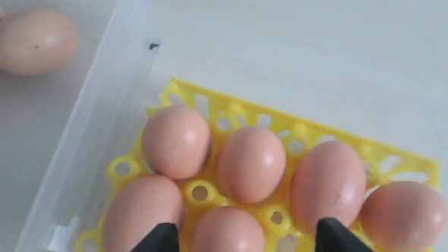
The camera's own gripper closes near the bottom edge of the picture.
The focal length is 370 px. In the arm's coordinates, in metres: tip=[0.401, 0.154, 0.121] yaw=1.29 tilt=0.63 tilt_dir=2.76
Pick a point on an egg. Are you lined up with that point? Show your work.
Egg: at (226, 244)
Going straight down, the gripper lands at: (231, 249)
Gap right in the image ≈ -0.002 m
Gap up in the image ≈ 0.003 m
Image right, in the arm's axes = (cos(yaw), sin(yaw)) = (cos(1.29), sin(1.29)) = (0.277, 0.961)
Image up, in the arm's axes = (-sin(yaw), cos(yaw)) = (-0.961, 0.277)
Move = gap right · image right + gap up · image up = -0.002 · (0.277, 0.961) + 0.003 · (-0.961, 0.277) = (-0.003, -0.001) m
New position = tip + move = (0.401, 0.154) + (-0.003, -0.001) = (0.398, 0.153) m
Length of the move = √((-0.003)² + (-0.001)²) = 0.003 m
Lined up (within 0.02 m)? 0.003 < 0.02, so yes
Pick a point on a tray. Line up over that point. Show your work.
Tray: at (179, 92)
Going straight down, the gripper lands at: (231, 249)
Gap right in the image ≈ -0.035 m
Gap up in the image ≈ 0.107 m
Image right, in the arm's axes = (cos(yaw), sin(yaw)) = (cos(1.29), sin(1.29)) = (0.277, 0.961)
Image up, in the arm's axes = (-sin(yaw), cos(yaw)) = (-0.961, 0.277)
Move = gap right · image right + gap up · image up = -0.035 · (0.277, 0.961) + 0.107 · (-0.961, 0.277) = (-0.113, -0.004) m
New position = tip + move = (0.401, 0.154) + (-0.113, -0.004) = (0.288, 0.150) m
Length of the move = √((-0.113)² + (-0.004)²) = 0.113 m
Already lined up (within 0.02 m)? 0.113 ≥ 0.02, so no
